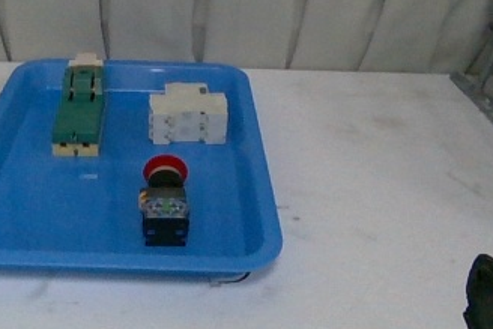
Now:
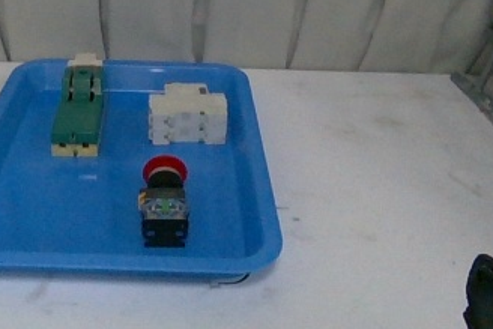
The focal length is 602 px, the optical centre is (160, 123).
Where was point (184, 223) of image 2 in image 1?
[184, 222]
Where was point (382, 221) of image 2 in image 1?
[382, 220]
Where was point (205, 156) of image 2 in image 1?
[205, 156]
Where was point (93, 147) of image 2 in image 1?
[94, 147]
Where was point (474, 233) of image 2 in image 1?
[474, 233]
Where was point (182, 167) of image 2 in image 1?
[183, 166]
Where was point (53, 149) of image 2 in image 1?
[54, 148]
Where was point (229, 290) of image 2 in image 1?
[229, 289]
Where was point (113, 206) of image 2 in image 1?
[114, 205]
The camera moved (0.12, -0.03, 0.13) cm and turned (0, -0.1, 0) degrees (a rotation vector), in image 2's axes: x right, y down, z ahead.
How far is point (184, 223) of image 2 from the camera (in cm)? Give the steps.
In image 1: (184, 222)
Lens distortion: small
Without the rotation = (184, 222) rotated by (0, 0.1, 0) degrees = (185, 222)
Shift in x = 185 - 184 = 1 px, too small to triangulate
Estimated depth: about 45.5 cm
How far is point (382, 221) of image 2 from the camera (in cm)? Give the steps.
In image 1: (382, 220)
Lens distortion: small
Without the rotation = (382, 220) rotated by (0, 0.1, 0) degrees = (383, 220)
Shift in x = 383 - 382 = 1 px, too small to triangulate
Estimated depth: about 50.5 cm
